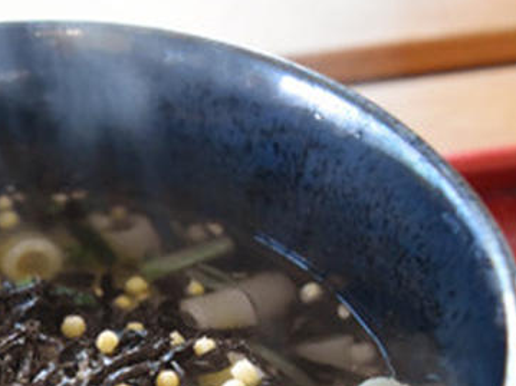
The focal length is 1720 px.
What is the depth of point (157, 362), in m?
0.274
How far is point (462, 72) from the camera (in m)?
0.373
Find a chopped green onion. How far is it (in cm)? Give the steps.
Pixel: (186, 259)
Opposite edges: (141, 273), (232, 243)
Size in pixels = √((232 − 141)² + (273 − 243)²) = 96 px
Real size ≈ 1.7 cm
Distance from the camera = focal length × real size / size in pixels = 1720 × 1.7 / 96 = 30.5 cm
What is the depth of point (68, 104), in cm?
29.5
